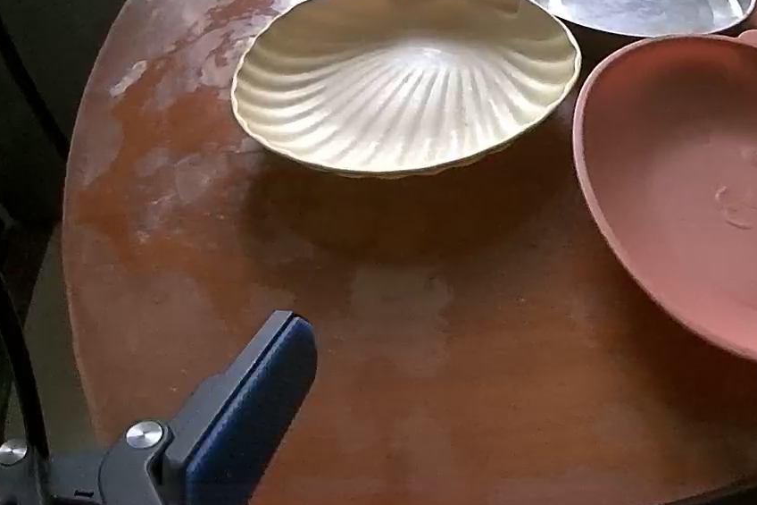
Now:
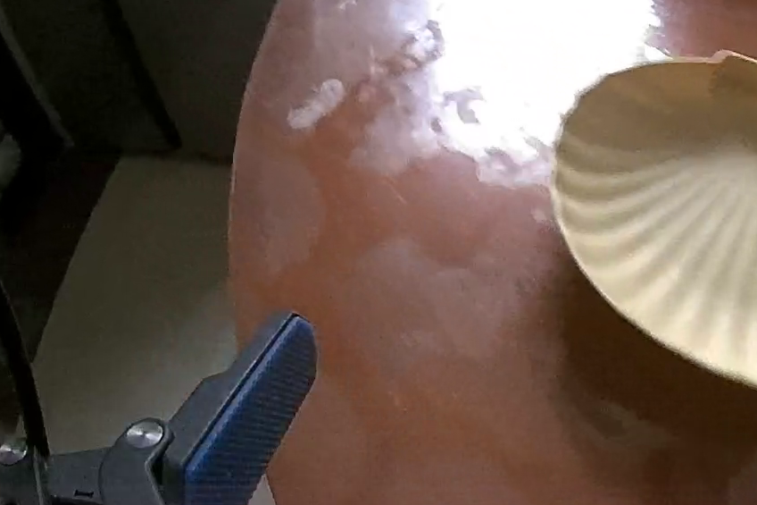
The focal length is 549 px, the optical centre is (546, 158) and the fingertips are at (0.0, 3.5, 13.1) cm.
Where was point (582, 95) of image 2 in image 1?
[275, 21]
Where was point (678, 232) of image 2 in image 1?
[345, 100]
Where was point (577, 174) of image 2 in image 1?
[265, 75]
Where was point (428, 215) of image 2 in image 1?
[182, 127]
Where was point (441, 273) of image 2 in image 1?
[184, 159]
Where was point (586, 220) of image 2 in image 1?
[268, 103]
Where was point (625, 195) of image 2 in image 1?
[307, 85]
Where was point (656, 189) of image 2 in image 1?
[334, 77]
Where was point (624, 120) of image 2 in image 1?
[311, 35]
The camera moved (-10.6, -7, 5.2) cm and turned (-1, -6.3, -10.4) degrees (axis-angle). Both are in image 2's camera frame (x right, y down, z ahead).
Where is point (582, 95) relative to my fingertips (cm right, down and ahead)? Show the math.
Match in image 1: (275, 21)
Lens distortion: too large to triangulate
Depth ≈ 20.2 cm
Right of the camera = (x - centre x) × depth / focal length = (582 - 546) × 20.2 / 549 = 1.3 cm
Down from the camera = (y - centre y) × depth / focal length = (95 - 158) × 20.2 / 549 = -2.3 cm
Offset = (right, down, depth) - fingertips = (1.3, -2.3, 20.2) - (0.0, 3.5, 13.1) = (1.3, -5.8, 7.1) cm
Between the fingers? no
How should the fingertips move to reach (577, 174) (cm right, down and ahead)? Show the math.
Match in image 1: (265, 75)
Lens distortion: too large to triangulate
Depth ≈ 18.6 cm
Right of the camera = (x - centre x) × depth / focal length = (577 - 546) × 18.6 / 549 = 1.1 cm
Down from the camera = (y - centre y) × depth / focal length = (174 - 158) × 18.6 / 549 = 0.5 cm
Offset = (right, down, depth) - fingertips = (1.1, 0.5, 18.6) - (0.0, 3.5, 13.1) = (1.1, -3.0, 5.5) cm
Between the fingers? no
